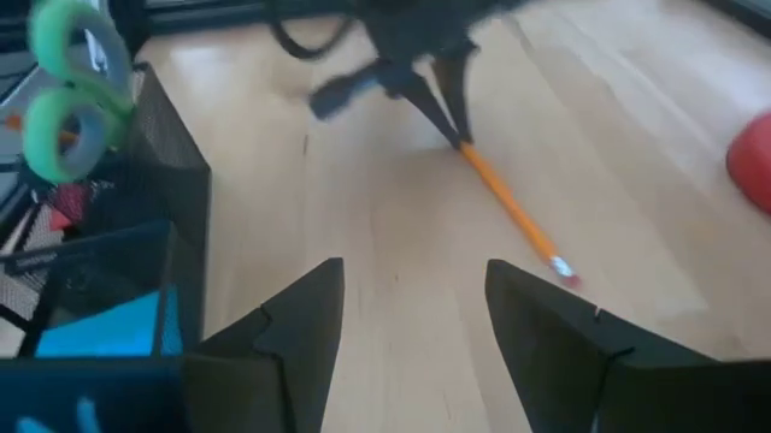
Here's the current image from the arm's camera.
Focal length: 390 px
**Question:** Sliding the orange pencil located at (x=542, y=244) toward the green-handled scissors located at (x=98, y=102)? Push it left or right, as the camera sees it?
**Answer:** left

**Question:** After rotating the photo 90 degrees counterclockwise, is the green-handled scissors located at (x=98, y=102) lower or higher than the orange pencil located at (x=542, y=244)?
**Answer:** lower

**Question:** After mirroring the image left-to-right, which would appear higher, the orange pencil located at (x=542, y=244) or the green-handled scissors located at (x=98, y=102)?
**Answer:** the green-handled scissors

